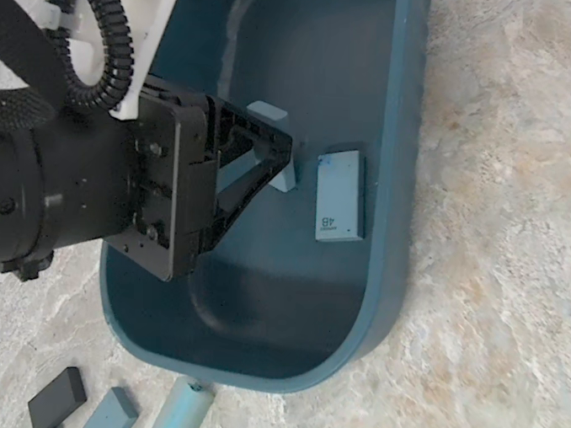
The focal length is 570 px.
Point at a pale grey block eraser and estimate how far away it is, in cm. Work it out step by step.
Pixel: (341, 164)
Endpoints: (338, 152), (338, 240)
Span in the image = 240 − 152 = 88 px
Actual span ≈ 4.5 cm
Distance from the camera = focal length × actual span ÷ span in the image = 570 × 4.5 ÷ 88 = 29.1 cm
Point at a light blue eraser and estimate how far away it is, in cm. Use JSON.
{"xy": [110, 420], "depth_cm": 35.5}
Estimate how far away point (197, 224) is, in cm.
22.8
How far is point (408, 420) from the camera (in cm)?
27.5
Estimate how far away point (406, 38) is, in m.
0.24
